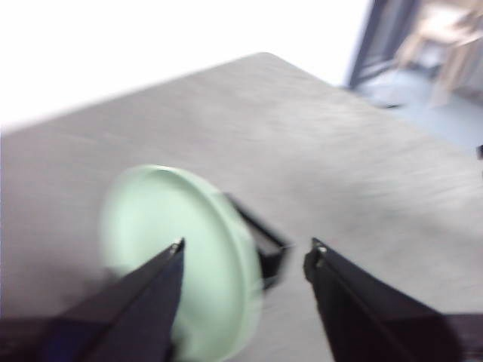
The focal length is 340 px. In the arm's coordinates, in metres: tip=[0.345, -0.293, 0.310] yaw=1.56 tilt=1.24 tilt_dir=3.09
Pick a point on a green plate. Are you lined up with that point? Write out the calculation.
Green plate: at (158, 205)
Going straight down, the gripper lands: below the image
Error right in the image: about -0.078 m
Error up in the image: about 0.186 m
Image right, in the arm's axes = (cos(yaw), sin(yaw)) = (cos(1.56), sin(1.56)) = (0.011, 1.000)
Image up, in the arm's axes = (-sin(yaw), cos(yaw)) = (-1.000, 0.011)
Move = error right * image right + error up * image up = -0.078 * (0.011, 1.000) + 0.186 * (-1.000, 0.011) = (-0.187, -0.076) m
New position = tip + move = (0.345, -0.293) + (-0.187, -0.076) = (0.158, -0.369) m
Length of the move = sqrt((-0.187)^2 + (-0.076)^2) = 0.202 m
Lined up (within 0.02 m)? 0.202 >= 0.02, so no
